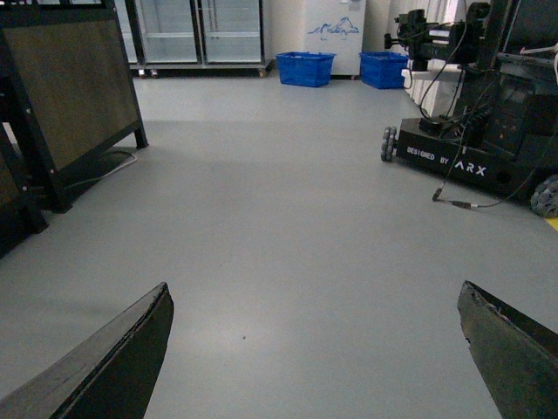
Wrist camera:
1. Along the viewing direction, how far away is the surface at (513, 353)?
Roughly 7.8 centimetres
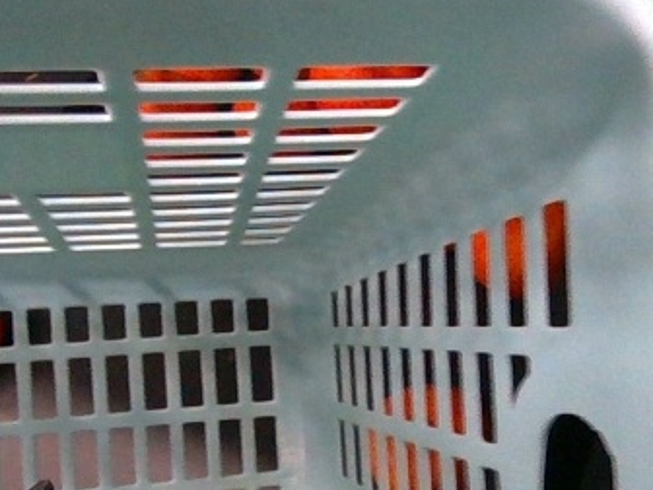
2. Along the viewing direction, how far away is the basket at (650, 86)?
Roughly 13.4 centimetres
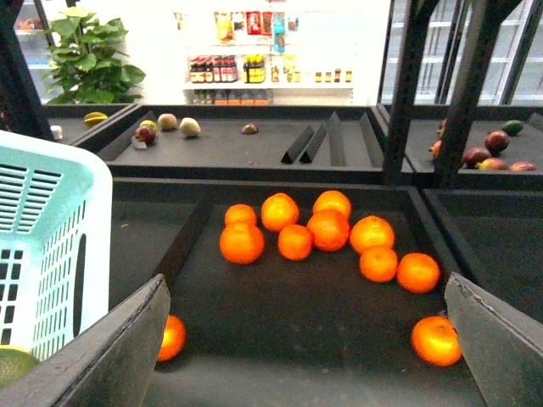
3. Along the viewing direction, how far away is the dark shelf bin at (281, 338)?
Roughly 59.0 centimetres
